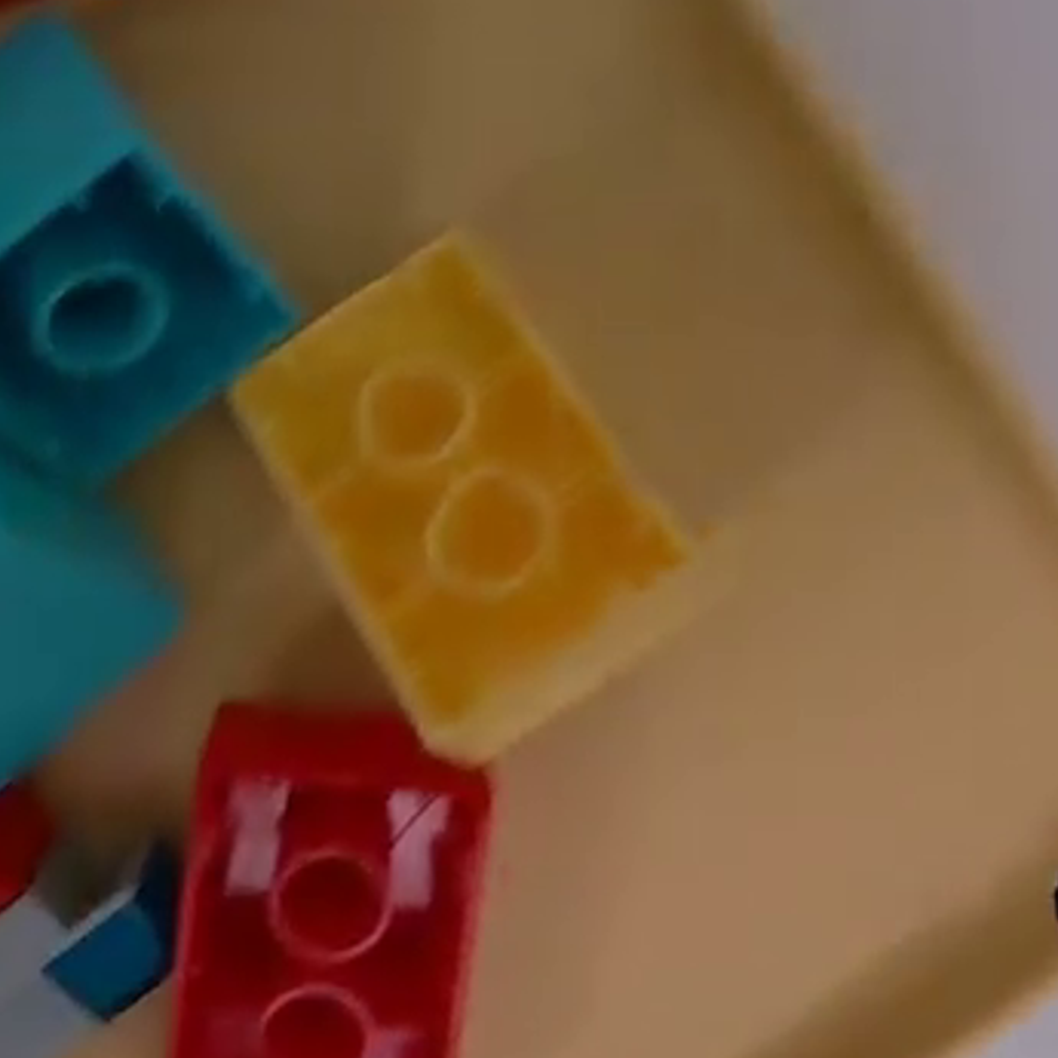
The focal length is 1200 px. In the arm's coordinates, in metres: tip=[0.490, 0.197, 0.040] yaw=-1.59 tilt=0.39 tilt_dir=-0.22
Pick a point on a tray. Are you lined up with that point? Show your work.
Tray: at (777, 860)
Where the gripper would land: (467, 771)
Offset right in the image: about 0.044 m
Offset up in the image: about -0.026 m
Image right, in the arm's axes = (cos(yaw), sin(yaw)) = (cos(-1.59), sin(-1.59)) = (-0.019, -1.000)
Image up, in the arm's axes = (-sin(yaw), cos(yaw)) = (1.000, -0.019)
Move = offset right * image right + offset up * image up = 0.044 * (-0.019, -1.000) + (-0.026) * (1.000, -0.019) = (-0.027, -0.044) m
Target = tip + move = (0.490, 0.197) + (-0.027, -0.044) = (0.463, 0.153) m
Distance to move = sqrt((-0.027)^2 + (-0.044)^2) = 0.052 m
Lined up (within 0.02 m)? 0.052 >= 0.02, so no
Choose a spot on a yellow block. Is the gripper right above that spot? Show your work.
Yellow block: at (498, 553)
Where the gripper would land: (467, 771)
Offset right in the image: about 0.004 m
Offset up in the image: about 0.020 m
Image right, in the arm's axes = (cos(yaw), sin(yaw)) = (cos(-1.59), sin(-1.59)) = (-0.019, -1.000)
Image up, in the arm's axes = (-sin(yaw), cos(yaw)) = (1.000, -0.019)
Move = offset right * image right + offset up * image up = 0.004 * (-0.019, -1.000) + 0.020 * (1.000, -0.019) = (0.020, -0.004) m
Target = tip + move = (0.490, 0.197) + (0.020, -0.004) = (0.510, 0.193) m
Distance to move = sqrt(0.020^2 + (-0.004)^2) = 0.02040 m
Lined up (within 0.02 m)? 0.02040 >= 0.02, so no
